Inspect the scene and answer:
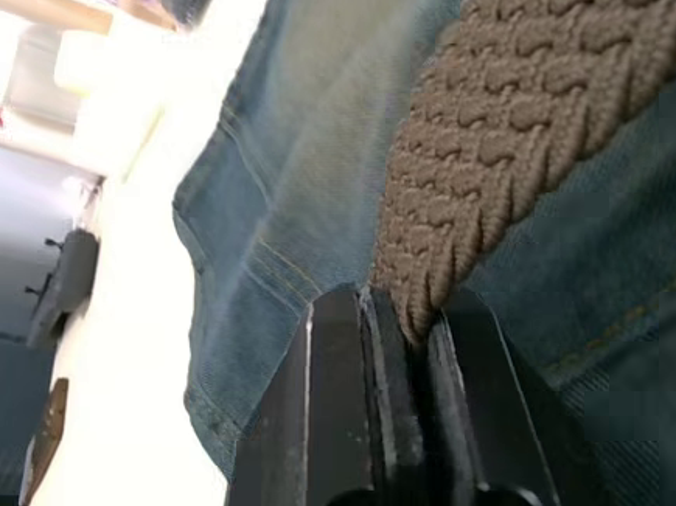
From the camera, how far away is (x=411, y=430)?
6.1 cm

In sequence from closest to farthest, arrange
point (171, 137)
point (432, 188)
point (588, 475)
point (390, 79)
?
point (588, 475) → point (432, 188) → point (390, 79) → point (171, 137)

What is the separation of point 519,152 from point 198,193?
0.315 metres

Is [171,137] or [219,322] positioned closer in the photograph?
[219,322]

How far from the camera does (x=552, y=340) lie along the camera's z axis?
107mm

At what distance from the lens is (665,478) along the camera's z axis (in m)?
0.085

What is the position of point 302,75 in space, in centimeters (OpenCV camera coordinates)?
(-1.6, -8.0, 27.5)

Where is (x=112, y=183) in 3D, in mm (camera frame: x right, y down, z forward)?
(-275, -84, 756)

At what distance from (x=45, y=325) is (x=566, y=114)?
82.4cm

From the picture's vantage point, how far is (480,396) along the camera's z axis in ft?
0.206

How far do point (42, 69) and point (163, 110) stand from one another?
197 mm

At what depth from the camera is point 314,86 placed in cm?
25.8

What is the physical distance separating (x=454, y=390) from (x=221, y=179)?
0.963 feet

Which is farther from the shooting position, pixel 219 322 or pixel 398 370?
pixel 219 322

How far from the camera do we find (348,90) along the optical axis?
21.4cm

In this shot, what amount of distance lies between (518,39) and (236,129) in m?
0.280

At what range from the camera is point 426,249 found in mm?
78

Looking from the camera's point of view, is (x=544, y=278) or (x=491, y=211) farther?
(x=544, y=278)

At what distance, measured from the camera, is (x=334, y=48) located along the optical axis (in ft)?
0.805

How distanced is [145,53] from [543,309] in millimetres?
540

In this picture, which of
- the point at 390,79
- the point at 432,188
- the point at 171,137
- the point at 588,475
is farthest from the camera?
the point at 171,137

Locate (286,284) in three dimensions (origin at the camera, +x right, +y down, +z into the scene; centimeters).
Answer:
(-1.8, 1.1, 21.6)

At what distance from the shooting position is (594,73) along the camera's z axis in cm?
6.3
